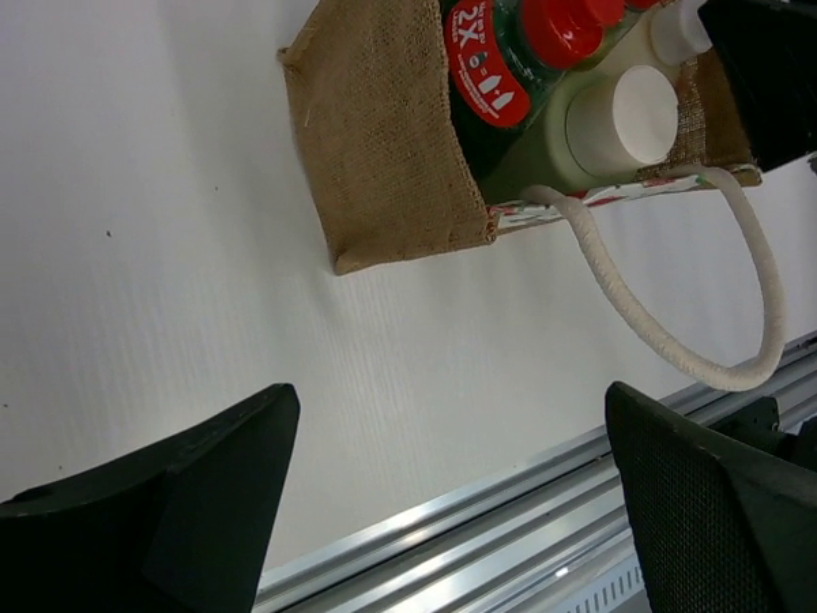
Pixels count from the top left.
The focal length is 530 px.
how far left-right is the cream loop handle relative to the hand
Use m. Right by 0.134 metres
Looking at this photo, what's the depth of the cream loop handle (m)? 0.238 metres
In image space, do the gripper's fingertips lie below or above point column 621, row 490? Above
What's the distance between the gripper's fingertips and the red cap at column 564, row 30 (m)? 0.130 metres
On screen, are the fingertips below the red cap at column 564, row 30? Yes
